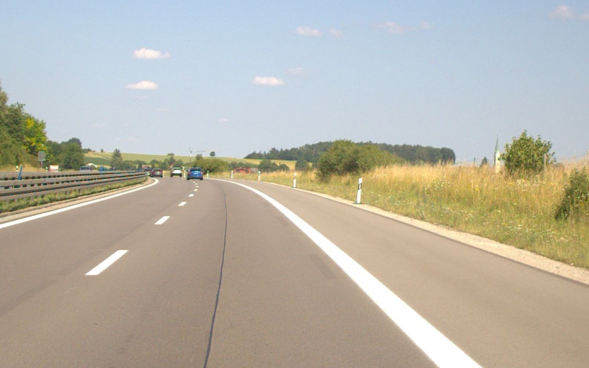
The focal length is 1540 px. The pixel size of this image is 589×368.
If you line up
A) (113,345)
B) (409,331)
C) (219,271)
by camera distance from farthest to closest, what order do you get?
(219,271), (409,331), (113,345)

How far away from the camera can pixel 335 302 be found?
16945 millimetres

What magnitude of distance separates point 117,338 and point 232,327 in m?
1.51

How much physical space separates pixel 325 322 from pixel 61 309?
2932 mm

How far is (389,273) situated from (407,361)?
9629 mm

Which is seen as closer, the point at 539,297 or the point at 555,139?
the point at 539,297

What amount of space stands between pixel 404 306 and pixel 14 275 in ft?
20.3

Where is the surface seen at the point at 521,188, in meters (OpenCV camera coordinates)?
(6.63, 0.13, 45.02)

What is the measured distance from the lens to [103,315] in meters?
15.2

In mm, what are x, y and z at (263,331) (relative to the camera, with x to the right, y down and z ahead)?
(-277, 1331, 13980)

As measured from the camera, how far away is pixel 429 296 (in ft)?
58.7

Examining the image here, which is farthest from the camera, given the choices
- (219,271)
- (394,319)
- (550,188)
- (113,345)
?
(550,188)

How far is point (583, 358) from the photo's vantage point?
12.3 metres

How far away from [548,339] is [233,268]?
29.4 ft

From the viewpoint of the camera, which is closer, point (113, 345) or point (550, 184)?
point (113, 345)

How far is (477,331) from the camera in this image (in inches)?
560

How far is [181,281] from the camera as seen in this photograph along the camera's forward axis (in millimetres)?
19478

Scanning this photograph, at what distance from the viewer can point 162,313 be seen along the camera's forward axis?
50.5ft

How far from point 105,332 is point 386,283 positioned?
6542mm

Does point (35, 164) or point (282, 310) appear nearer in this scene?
point (282, 310)

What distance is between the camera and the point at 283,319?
15.0 metres

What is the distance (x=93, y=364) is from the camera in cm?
1161

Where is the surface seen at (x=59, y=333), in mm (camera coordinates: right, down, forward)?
(-2077, 1317, 13558)
